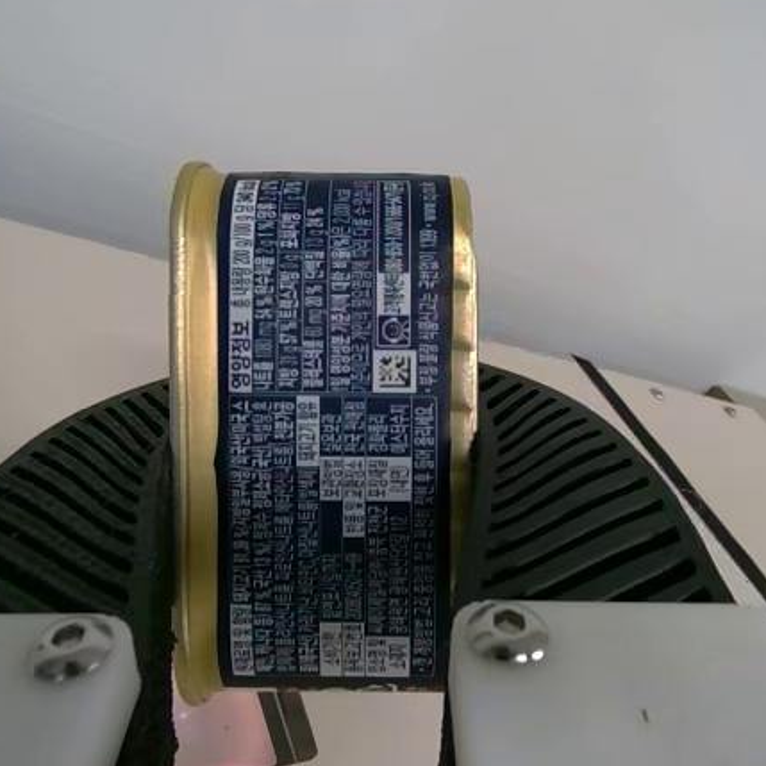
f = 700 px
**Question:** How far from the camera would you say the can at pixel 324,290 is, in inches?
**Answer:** Approximately 4 inches.

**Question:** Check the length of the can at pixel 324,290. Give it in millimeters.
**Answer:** close to 78 millimeters

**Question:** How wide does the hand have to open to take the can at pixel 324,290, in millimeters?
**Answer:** Looks like 45 millimeters.

